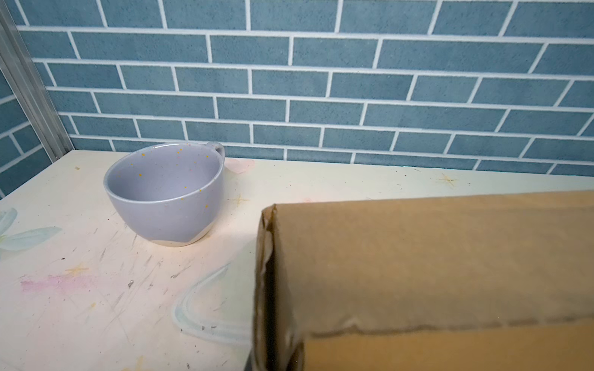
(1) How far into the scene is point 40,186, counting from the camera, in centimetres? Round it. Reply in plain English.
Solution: The distance between the lens and point 40,186 is 32 centimetres.
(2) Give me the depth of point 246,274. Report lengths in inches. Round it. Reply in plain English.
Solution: The z-distance from the camera to point 246,274 is 10 inches.
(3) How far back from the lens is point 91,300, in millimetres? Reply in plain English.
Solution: The distance from the camera to point 91,300 is 208 millimetres.
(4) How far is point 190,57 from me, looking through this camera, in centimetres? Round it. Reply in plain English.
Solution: The camera is separated from point 190,57 by 40 centimetres.
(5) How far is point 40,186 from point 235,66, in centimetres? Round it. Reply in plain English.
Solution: The vector from point 40,186 to point 235,66 has a length of 33 centimetres.
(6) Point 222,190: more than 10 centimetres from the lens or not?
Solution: Yep
